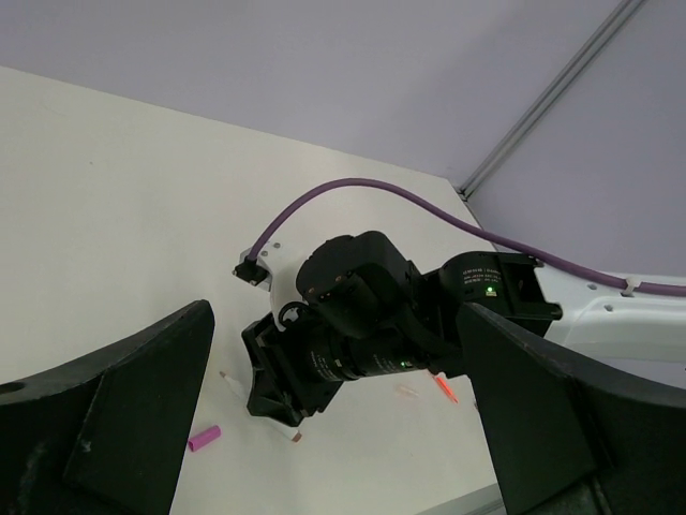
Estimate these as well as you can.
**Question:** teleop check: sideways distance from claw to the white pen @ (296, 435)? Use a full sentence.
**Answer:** The sideways correction needed to align the end effector with the white pen @ (296, 435) is 5.1 cm left.

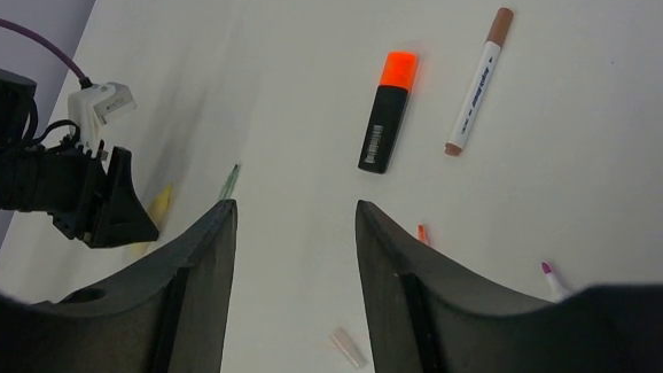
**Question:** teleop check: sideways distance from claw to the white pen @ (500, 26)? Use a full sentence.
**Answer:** The sideways correction needed to align the end effector with the white pen @ (500, 26) is 15.7 cm right.

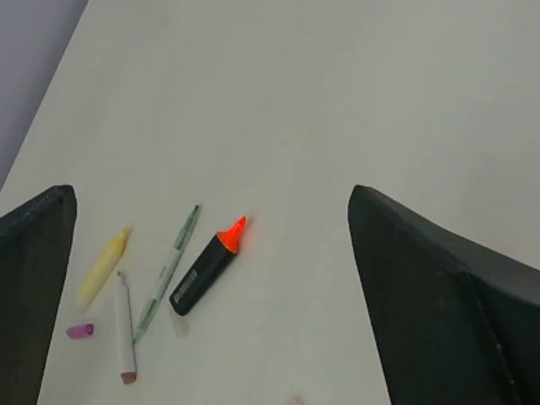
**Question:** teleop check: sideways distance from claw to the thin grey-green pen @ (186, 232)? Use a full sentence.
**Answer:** The sideways correction needed to align the end effector with the thin grey-green pen @ (186, 232) is 2.6 cm left.

